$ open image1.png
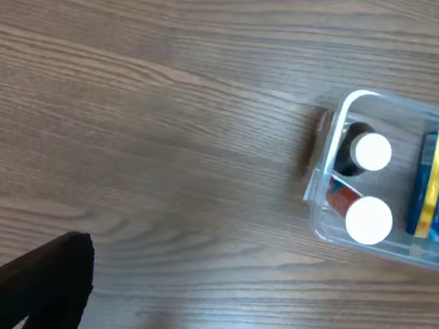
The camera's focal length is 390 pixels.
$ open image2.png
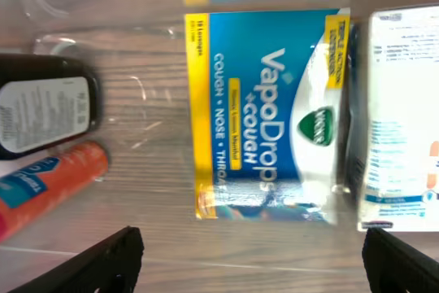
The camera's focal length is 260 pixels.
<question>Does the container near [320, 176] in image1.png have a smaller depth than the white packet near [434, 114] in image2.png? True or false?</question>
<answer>False</answer>
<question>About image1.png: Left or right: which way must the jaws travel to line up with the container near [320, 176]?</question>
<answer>Right</answer>
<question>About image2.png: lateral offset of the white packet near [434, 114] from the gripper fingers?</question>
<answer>0.080 m to the right</answer>
